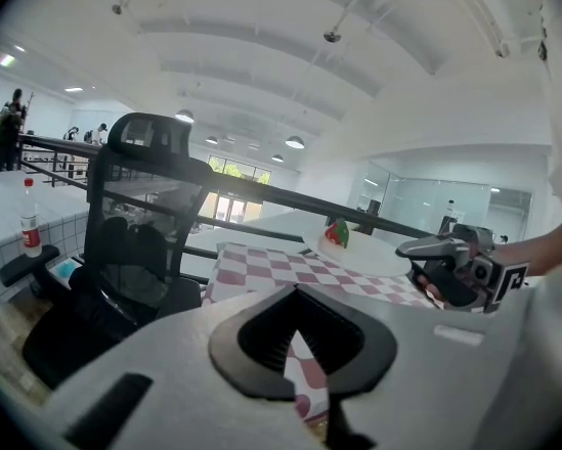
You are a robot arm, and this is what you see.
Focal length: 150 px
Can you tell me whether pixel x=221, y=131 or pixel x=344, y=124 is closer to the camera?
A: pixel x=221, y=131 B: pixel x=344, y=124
B
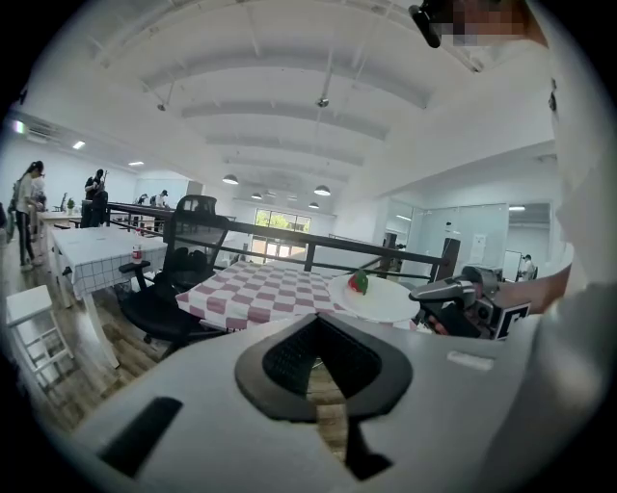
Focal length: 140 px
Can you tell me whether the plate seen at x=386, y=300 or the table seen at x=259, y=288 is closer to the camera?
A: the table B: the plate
B
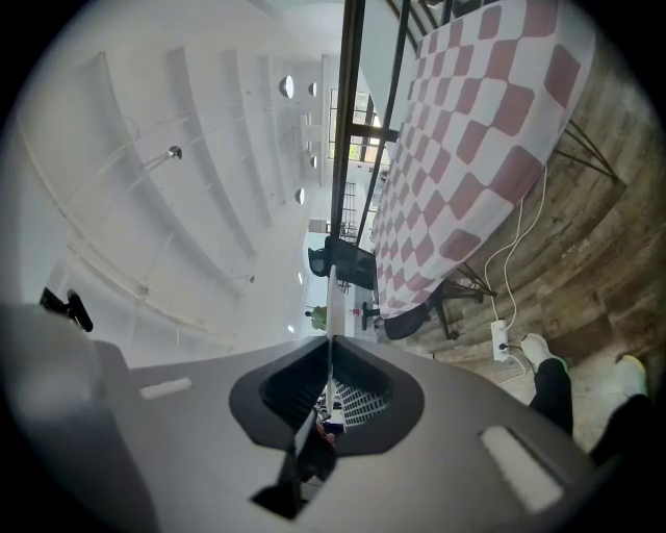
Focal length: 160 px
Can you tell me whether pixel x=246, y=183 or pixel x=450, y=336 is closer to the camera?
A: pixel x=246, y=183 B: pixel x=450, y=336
B
